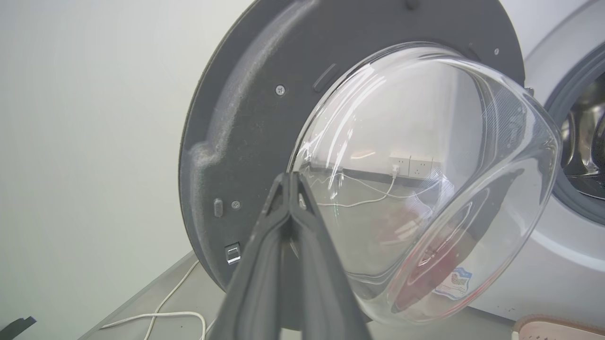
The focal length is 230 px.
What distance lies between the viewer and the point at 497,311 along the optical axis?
50.4 centimetres

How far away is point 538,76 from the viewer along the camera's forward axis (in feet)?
1.104

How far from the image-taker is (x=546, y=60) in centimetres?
32.2

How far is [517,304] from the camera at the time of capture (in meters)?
0.472

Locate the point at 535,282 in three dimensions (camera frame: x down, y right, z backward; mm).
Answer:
(239, 475, -435)

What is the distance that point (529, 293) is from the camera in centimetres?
45.0

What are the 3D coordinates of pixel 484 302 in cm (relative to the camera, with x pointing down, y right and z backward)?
(32.4, 43.1, -51.5)

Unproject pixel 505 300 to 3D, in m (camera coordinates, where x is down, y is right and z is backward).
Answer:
(0.302, 0.455, -0.484)

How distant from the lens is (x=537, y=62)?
325mm

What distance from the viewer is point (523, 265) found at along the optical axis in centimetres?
43.6

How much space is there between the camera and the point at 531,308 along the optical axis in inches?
18.00

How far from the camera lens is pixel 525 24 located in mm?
307
